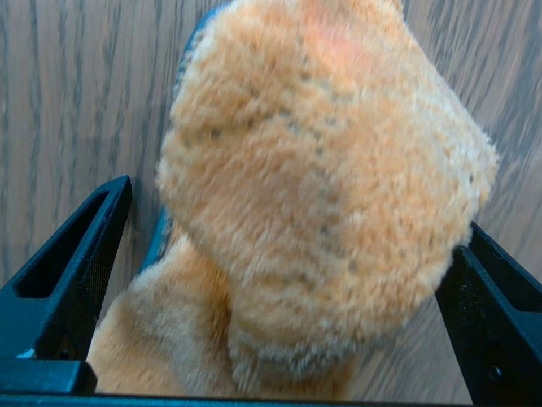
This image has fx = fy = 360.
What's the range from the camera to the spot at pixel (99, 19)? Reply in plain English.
I'd say 102 millimeters.

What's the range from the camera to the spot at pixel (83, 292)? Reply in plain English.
I'd say 78 millimeters.

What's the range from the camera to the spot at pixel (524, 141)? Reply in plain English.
I'd say 135 millimeters.

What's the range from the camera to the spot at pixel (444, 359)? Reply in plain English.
I'd say 150 millimeters.

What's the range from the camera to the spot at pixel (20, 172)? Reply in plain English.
I'd say 112 millimeters.

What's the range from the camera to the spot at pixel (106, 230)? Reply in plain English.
I'd say 91 millimeters.

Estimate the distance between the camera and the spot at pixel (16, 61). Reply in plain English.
The spot at pixel (16, 61) sits about 102 millimeters away.

